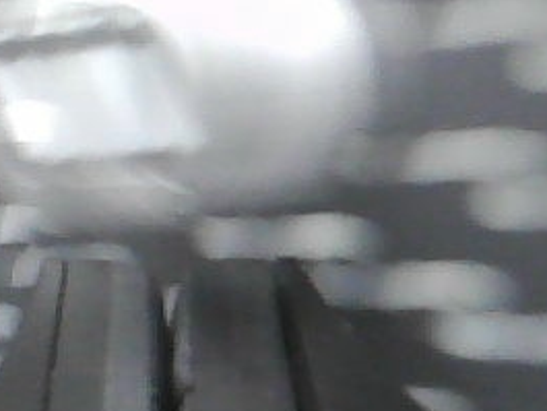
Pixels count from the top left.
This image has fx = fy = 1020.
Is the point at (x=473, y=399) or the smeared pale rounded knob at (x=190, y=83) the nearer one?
the smeared pale rounded knob at (x=190, y=83)

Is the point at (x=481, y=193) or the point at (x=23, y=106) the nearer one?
the point at (x=23, y=106)

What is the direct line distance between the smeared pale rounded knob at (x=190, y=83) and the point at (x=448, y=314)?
5.2cm

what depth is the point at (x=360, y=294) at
14.4cm

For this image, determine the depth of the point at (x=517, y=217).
13.2cm

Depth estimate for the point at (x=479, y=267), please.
13.6cm

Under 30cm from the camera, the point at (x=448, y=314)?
yep

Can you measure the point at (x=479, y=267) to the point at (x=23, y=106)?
6.2cm

